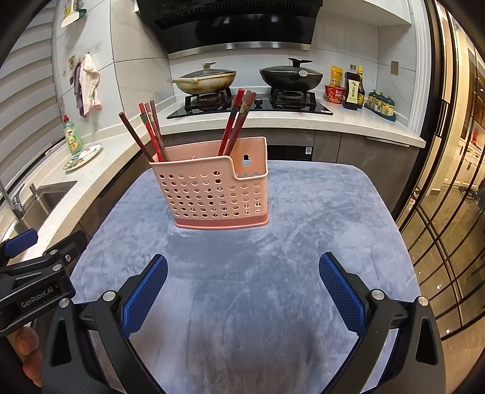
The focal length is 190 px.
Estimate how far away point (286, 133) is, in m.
0.69
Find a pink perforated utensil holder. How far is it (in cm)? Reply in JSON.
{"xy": [209, 192], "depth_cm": 29.1}
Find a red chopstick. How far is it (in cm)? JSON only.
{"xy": [248, 101], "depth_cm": 23.5}
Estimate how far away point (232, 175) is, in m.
0.27
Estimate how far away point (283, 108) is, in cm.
73.2
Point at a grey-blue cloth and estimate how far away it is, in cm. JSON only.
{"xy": [243, 315], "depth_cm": 22.2}
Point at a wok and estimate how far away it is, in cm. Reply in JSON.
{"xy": [293, 78], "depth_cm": 67.0}
